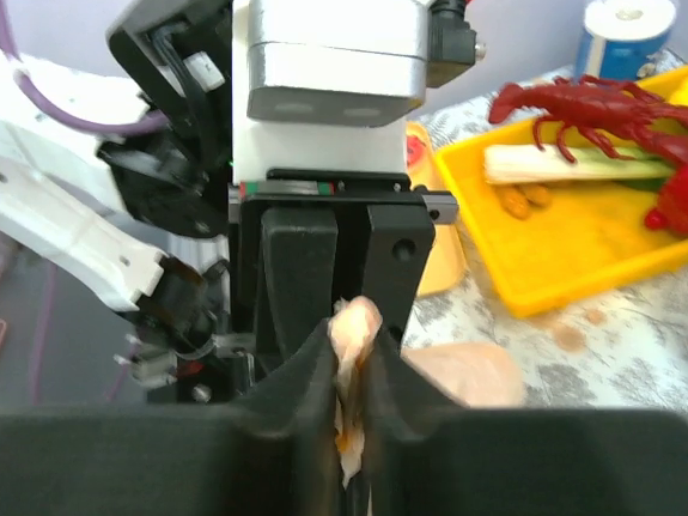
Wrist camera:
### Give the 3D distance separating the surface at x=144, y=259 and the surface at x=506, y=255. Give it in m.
About 0.403m

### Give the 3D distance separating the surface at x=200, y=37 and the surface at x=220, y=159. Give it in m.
About 0.069m

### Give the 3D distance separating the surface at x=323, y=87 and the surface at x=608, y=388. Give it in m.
About 0.456m

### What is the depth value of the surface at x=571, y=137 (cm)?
About 56.5cm

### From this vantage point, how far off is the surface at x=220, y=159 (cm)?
About 23.6cm

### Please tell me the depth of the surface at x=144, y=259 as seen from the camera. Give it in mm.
About 471mm

